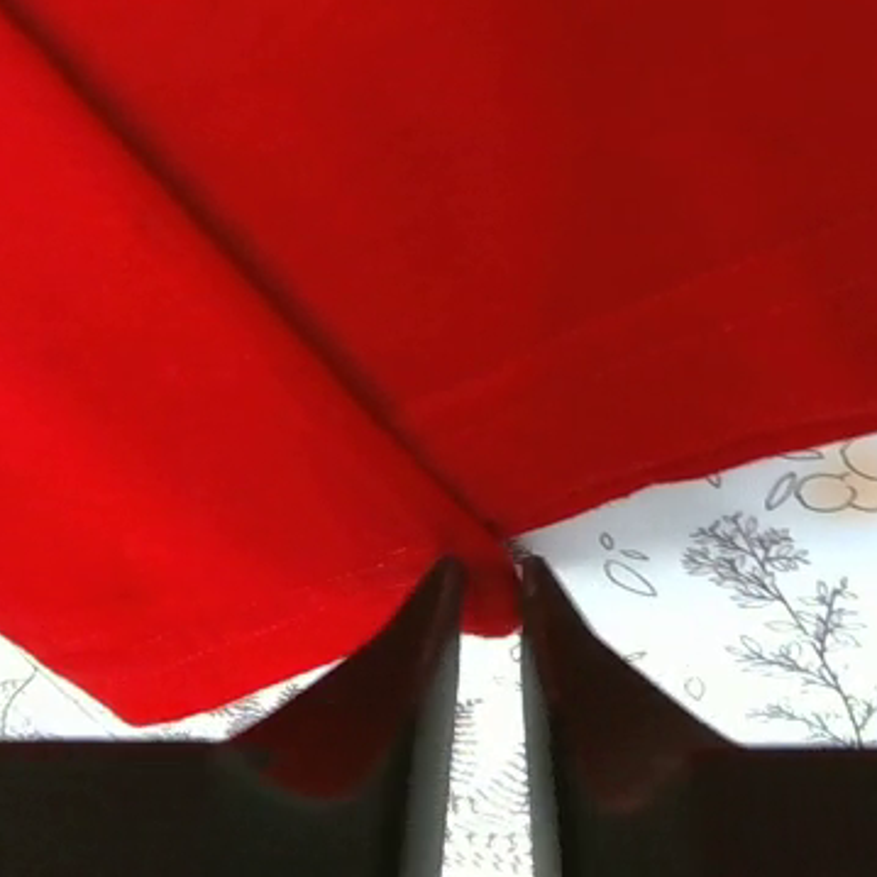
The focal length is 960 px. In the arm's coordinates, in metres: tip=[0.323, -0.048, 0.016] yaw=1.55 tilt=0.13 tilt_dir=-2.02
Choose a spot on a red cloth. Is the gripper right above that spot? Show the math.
Red cloth: pixel (235, 228)
Where the gripper would land: (485, 564)
Error right in the image: about -0.029 m
Error up in the image: about 0.058 m
Image right, in the arm's axes = (cos(yaw), sin(yaw)) = (cos(1.55), sin(1.55)) = (0.021, 1.000)
Image up, in the arm's axes = (-sin(yaw), cos(yaw)) = (-1.000, 0.021)
Move = error right * image right + error up * image up = -0.029 * (0.021, 1.000) + 0.058 * (-1.000, 0.021) = (-0.059, -0.028) m
New position = tip + move = (0.323, -0.048) + (-0.059, -0.028) = (0.264, -0.076) m
Distance to move = sqrt((-0.059)^2 + (-0.028)^2) = 0.065 m
Lined up (within 0.02 m)? 0.065 >= 0.02, so no
